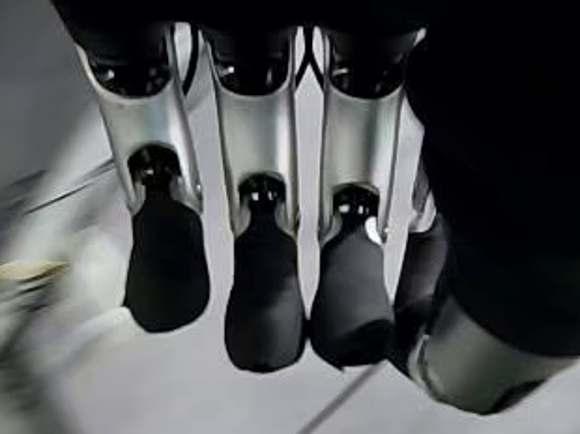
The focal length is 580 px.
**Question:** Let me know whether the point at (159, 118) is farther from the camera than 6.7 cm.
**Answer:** yes

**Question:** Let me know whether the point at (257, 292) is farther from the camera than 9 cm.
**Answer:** yes

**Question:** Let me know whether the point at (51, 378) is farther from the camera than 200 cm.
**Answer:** no

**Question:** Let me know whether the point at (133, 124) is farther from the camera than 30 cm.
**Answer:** no

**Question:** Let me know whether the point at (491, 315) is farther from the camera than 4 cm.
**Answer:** yes

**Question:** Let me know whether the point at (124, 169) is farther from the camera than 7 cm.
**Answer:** yes

